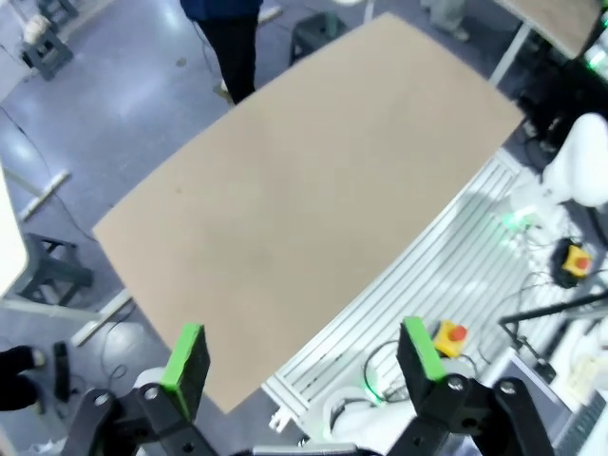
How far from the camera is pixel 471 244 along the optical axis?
0.922m

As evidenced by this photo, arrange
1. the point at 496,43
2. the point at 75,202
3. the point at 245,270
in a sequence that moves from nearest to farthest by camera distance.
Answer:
the point at 245,270 < the point at 75,202 < the point at 496,43

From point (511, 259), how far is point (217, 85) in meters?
1.932

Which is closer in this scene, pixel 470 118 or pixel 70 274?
pixel 470 118

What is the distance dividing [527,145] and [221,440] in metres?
2.479

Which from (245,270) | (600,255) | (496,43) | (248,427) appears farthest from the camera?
(496,43)

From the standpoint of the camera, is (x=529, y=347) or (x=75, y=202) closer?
(x=529, y=347)

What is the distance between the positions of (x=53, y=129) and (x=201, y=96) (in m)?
1.250

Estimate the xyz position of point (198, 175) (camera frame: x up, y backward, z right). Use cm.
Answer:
(15.3, -85.6, -27.1)

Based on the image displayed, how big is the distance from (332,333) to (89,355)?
1.548 metres

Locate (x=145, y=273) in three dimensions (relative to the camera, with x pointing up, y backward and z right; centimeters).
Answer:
(-9.5, -78.6, -38.7)

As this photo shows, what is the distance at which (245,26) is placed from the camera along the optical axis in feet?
3.902

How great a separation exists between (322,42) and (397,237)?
1.267 metres

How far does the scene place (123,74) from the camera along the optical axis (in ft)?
7.025

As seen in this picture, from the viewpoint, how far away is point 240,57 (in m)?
1.355

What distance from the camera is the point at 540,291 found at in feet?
2.875

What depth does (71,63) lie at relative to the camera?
2.265m

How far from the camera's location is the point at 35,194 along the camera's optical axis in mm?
1778

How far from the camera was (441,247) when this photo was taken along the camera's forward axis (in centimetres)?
92.2

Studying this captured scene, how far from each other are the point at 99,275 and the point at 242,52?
1.411 meters

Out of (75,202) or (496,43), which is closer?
(75,202)

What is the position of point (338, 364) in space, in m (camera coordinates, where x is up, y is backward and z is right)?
(-0.335, -0.845, 0.092)

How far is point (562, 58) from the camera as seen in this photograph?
1.952m
